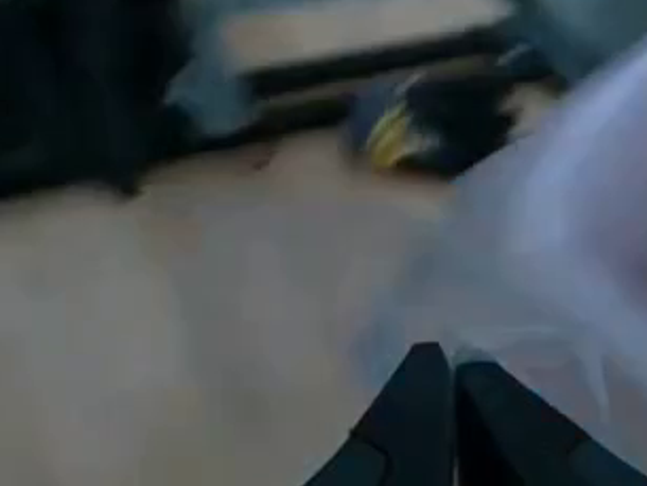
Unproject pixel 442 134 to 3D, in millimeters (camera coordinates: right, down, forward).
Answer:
(103, -93, 586)

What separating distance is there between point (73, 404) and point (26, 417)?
1.12 inches

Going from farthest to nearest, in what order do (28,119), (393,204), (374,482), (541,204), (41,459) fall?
1. (393,204)
2. (41,459)
3. (28,119)
4. (541,204)
5. (374,482)

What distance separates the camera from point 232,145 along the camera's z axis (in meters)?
0.63

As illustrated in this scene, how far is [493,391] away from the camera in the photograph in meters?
0.09

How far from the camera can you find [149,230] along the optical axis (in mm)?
567

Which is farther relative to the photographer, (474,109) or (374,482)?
(474,109)

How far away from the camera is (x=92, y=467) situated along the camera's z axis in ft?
1.40

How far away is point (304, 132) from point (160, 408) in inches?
12.04

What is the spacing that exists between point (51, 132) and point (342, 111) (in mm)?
386

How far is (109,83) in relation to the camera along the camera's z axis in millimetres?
278

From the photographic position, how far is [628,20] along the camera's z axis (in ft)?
7.49

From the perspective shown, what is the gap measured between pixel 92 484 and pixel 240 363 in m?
0.12

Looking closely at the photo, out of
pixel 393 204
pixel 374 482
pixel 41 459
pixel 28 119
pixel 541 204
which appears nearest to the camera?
pixel 374 482

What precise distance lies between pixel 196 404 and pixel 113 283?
0.13 meters

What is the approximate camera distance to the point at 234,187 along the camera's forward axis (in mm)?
602

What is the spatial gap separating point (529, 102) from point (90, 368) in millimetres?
435

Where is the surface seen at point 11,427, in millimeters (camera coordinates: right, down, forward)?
(-196, 117, 445)

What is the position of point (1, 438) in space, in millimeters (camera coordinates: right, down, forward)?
(-200, 122, 440)

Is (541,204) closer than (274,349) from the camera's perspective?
Yes

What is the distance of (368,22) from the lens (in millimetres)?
732

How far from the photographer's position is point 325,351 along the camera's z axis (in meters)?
0.49

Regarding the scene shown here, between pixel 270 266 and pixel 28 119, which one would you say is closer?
pixel 28 119
